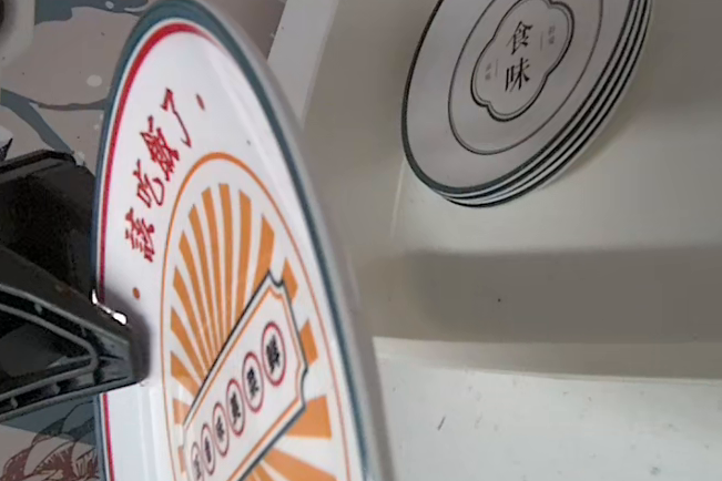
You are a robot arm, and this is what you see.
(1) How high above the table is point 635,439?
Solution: 0.0 cm
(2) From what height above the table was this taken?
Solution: 28.5 cm
